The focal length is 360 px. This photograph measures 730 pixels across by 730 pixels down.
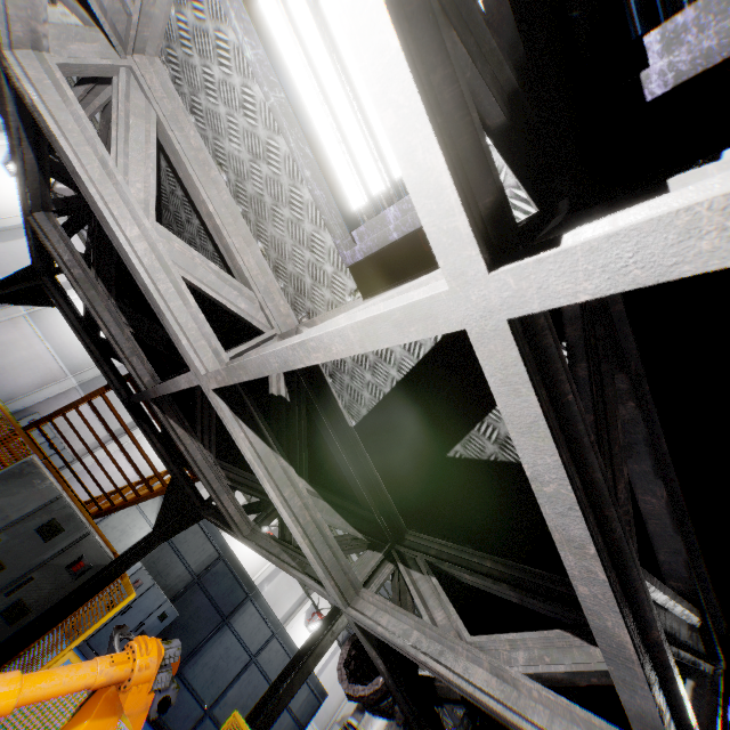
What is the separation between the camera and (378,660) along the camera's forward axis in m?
2.83

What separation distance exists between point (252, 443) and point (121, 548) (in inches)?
814

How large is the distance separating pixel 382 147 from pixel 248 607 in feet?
54.7

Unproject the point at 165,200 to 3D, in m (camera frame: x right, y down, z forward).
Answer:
(-1.75, -1.45, 3.21)

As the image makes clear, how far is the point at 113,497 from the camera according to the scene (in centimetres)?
787

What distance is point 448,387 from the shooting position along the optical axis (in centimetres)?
207

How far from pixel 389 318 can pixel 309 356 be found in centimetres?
46

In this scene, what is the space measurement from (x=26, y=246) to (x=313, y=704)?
82.4 feet

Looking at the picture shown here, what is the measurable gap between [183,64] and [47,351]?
22.0 m

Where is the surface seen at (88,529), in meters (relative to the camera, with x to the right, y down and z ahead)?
(-4.19, 2.50, 5.53)

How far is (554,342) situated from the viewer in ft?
2.95

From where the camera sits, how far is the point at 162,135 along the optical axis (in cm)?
238

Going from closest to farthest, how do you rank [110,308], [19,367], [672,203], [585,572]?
[672,203], [585,572], [110,308], [19,367]

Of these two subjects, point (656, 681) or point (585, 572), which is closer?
point (585, 572)

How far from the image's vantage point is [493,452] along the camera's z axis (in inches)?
82.1

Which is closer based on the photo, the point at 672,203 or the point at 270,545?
the point at 672,203

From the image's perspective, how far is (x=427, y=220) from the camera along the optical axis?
2.54 ft

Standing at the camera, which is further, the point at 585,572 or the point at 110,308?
the point at 110,308

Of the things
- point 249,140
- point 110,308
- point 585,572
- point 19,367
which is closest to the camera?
point 585,572

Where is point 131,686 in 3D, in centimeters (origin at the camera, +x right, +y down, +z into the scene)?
(-148, 203, 231)

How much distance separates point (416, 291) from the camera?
43.0 inches

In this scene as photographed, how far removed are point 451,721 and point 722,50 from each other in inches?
1201

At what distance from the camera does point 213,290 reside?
2418 mm
